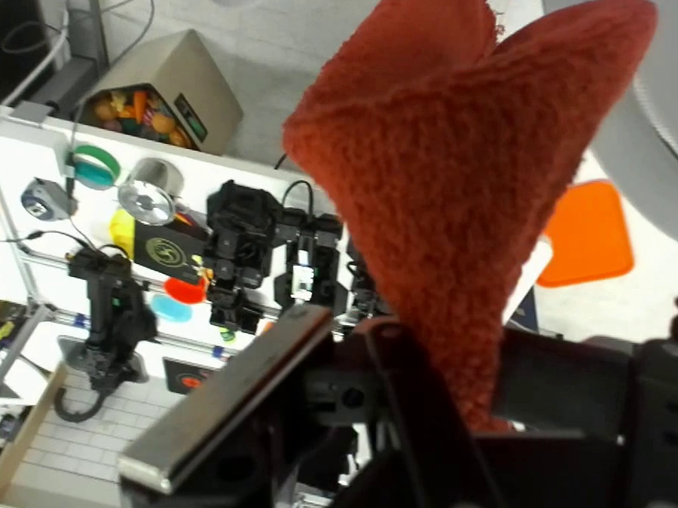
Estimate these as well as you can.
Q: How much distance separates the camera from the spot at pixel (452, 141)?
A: about 12.6 centimetres
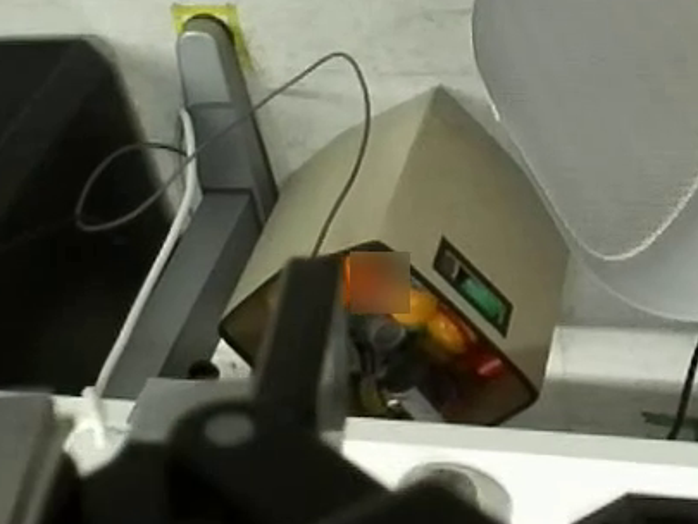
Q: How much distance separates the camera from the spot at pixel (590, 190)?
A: about 48.0 centimetres
